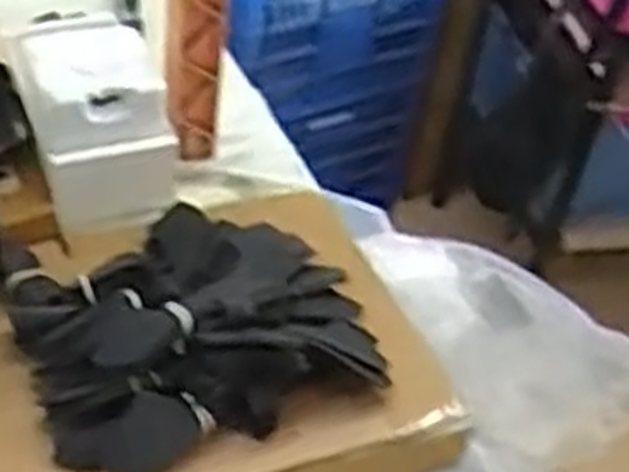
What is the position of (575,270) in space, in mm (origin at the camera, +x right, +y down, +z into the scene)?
(380, 53, 1709)

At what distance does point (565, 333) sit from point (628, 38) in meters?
0.556

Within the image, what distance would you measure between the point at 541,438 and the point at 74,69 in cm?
49.8

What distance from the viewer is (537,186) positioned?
1.583 meters

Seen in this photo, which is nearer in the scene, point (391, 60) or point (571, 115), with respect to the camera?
point (571, 115)

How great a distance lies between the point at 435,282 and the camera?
0.933 meters

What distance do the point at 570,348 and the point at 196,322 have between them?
431 mm

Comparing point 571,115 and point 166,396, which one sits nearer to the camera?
point 166,396

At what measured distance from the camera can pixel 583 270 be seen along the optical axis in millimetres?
1750

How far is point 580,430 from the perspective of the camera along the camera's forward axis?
97.3cm

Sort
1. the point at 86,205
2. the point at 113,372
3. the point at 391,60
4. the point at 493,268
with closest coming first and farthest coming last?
the point at 113,372
the point at 86,205
the point at 493,268
the point at 391,60

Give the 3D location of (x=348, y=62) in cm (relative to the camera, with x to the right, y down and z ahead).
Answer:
(4.6, -25.4, 168.2)

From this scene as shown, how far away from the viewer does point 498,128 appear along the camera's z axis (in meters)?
1.508

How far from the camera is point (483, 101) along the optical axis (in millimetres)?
1736

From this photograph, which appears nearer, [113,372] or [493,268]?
[113,372]

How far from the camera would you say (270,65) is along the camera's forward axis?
1.581m

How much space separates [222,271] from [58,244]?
0.142 m

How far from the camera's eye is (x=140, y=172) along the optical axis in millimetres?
807

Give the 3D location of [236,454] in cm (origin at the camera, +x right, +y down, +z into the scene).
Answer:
(-4.8, 13.3, 67.1)

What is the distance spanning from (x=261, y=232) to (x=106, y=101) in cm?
14.3

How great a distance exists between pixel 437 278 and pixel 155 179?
0.258 metres

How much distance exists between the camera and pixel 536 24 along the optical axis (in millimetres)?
1392

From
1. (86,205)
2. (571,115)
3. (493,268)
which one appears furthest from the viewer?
(571,115)
